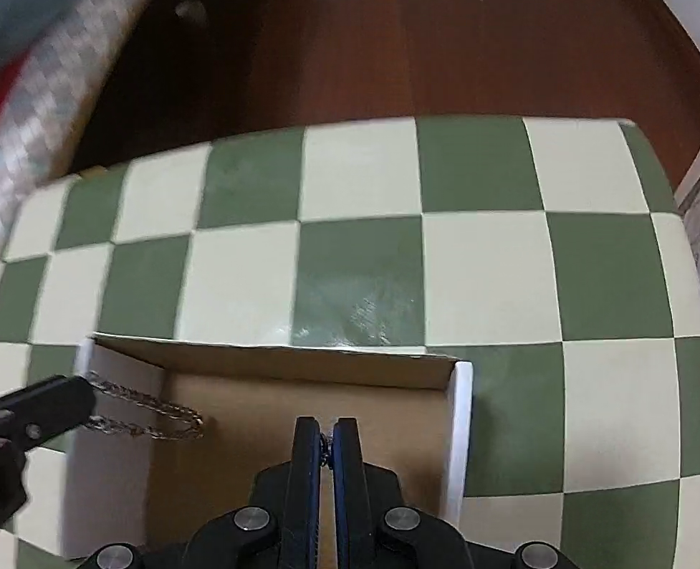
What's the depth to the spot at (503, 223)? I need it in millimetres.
Estimated at 250 mm.

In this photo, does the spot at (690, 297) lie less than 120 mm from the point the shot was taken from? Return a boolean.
False

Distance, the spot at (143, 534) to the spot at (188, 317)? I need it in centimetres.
I'd say 14.2 cm.

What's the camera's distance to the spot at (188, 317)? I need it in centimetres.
It's 26.6 cm away.

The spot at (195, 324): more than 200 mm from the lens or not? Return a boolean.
True

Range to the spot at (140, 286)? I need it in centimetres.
The spot at (140, 286) sits about 28.3 cm away.

